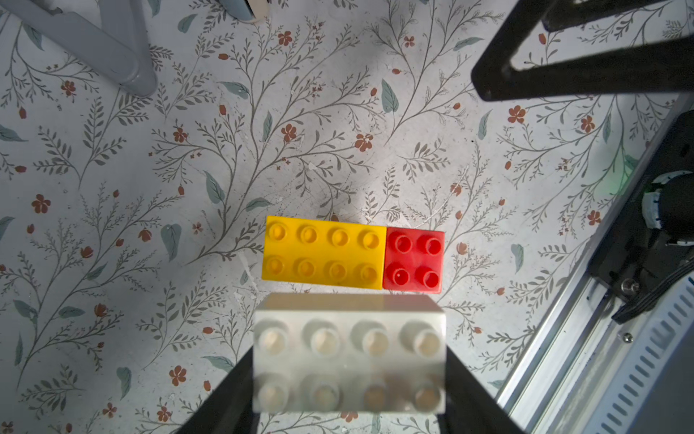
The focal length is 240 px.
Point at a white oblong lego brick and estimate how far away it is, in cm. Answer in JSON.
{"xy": [349, 311], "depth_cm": 7.9}
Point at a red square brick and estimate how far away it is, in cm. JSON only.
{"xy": [412, 261], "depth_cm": 13.0}
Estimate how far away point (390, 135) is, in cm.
25.0
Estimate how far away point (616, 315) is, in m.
0.247
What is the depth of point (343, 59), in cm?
25.0
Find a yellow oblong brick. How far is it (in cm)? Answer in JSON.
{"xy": [322, 257], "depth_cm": 12.7}
